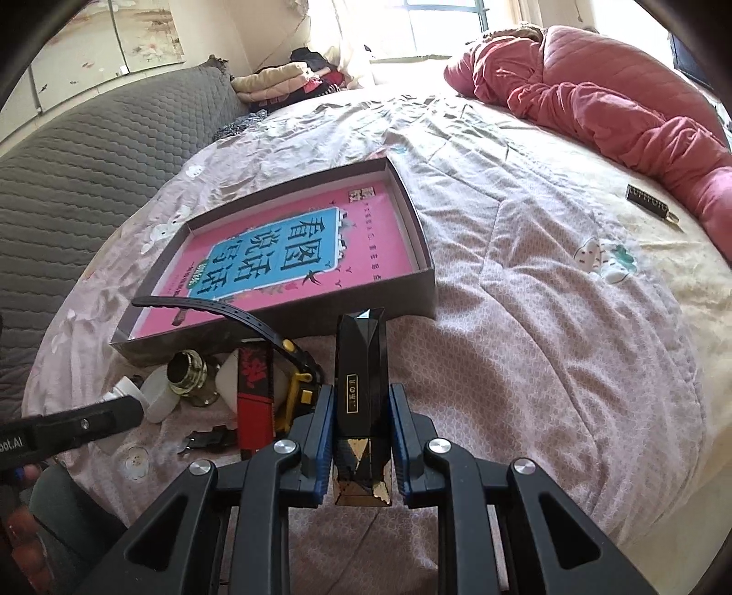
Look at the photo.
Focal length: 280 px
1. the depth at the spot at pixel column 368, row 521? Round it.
Roughly 11 centimeters from the viewpoint.
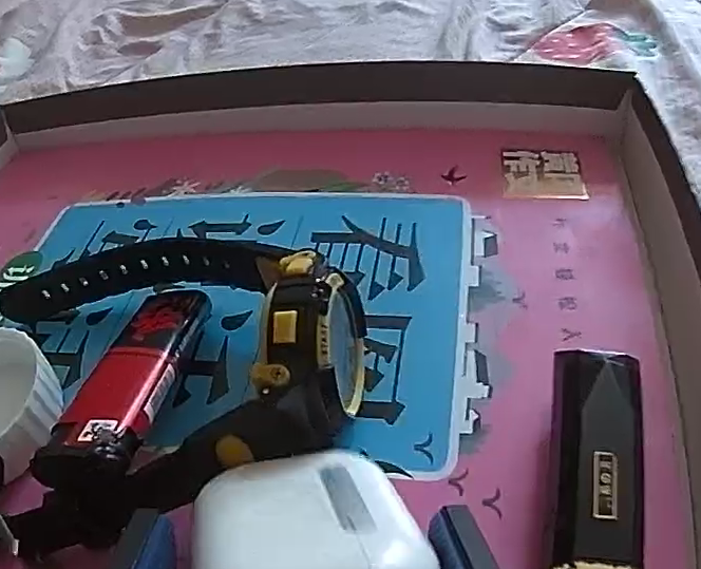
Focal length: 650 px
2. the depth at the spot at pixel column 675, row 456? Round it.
Roughly 15 centimeters from the viewpoint.
